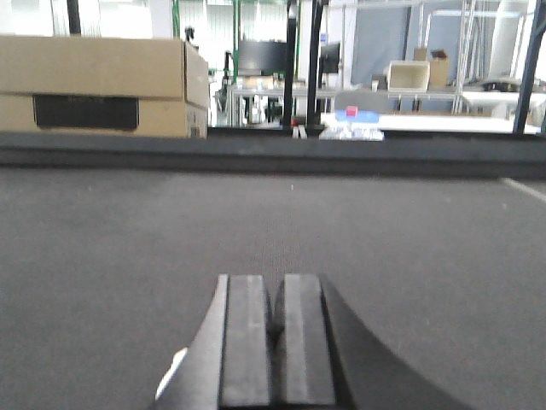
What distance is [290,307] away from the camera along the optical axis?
0.099m

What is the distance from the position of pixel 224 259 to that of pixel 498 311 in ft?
1.046

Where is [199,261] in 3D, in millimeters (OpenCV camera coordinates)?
(-94, 91, 543)

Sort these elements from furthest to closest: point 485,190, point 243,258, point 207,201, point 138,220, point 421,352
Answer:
point 485,190, point 207,201, point 138,220, point 243,258, point 421,352

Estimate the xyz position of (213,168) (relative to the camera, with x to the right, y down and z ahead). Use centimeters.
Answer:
(-13.5, -5.2, 97.0)

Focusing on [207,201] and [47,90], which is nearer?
[207,201]

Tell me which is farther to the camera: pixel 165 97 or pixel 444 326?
pixel 165 97

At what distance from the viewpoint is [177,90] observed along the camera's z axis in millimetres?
954

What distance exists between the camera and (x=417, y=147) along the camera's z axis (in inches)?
36.94

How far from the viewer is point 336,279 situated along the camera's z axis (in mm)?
507

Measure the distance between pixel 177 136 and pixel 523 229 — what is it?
714 mm

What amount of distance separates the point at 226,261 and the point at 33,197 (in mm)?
446

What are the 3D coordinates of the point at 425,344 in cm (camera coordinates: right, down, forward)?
(14.1, 14.2, 39.3)

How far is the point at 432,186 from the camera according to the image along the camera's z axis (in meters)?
0.883

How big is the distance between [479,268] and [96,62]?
86.0 centimetres

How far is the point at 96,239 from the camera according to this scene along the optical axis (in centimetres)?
60.3

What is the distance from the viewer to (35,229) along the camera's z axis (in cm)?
63.6

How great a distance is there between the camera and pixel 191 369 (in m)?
0.081

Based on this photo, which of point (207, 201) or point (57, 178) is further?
point (57, 178)

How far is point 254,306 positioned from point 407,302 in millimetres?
403

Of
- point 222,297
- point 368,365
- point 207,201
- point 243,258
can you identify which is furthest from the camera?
point 207,201

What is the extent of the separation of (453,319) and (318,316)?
39.1 cm

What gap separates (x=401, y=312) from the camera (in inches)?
17.44
